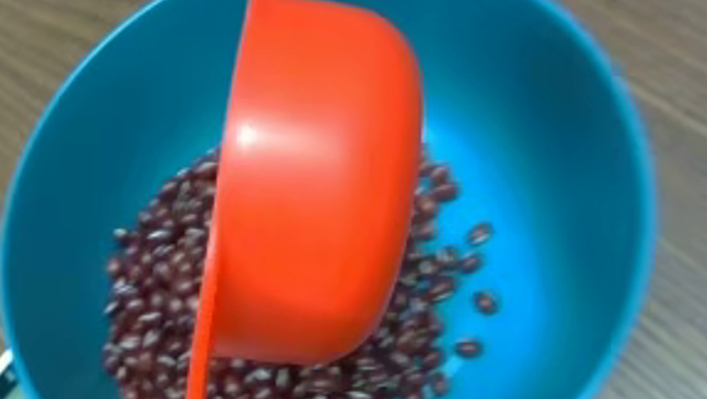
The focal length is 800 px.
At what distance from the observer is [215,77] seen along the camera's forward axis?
0.267 m

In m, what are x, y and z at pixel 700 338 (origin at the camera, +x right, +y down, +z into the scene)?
(0.110, 0.046, 0.278)

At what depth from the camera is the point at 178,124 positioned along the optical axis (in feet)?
0.886

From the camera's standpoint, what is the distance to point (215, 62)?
0.263 metres

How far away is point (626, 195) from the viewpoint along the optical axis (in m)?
0.198

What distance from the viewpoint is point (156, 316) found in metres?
0.237

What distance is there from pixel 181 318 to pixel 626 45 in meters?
0.203

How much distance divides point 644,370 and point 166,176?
17.1 cm

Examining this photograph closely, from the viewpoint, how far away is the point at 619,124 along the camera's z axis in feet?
0.663

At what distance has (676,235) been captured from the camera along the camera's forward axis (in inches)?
11.62

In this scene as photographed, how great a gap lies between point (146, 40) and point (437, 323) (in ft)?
0.406

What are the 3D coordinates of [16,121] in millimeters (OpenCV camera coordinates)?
(-158, -37, 361)

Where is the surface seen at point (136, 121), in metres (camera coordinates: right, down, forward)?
(-0.071, -0.025, 0.258)

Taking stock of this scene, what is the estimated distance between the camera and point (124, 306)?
0.795ft

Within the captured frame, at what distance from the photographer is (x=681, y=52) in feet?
1.074

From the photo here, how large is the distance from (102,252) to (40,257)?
29mm
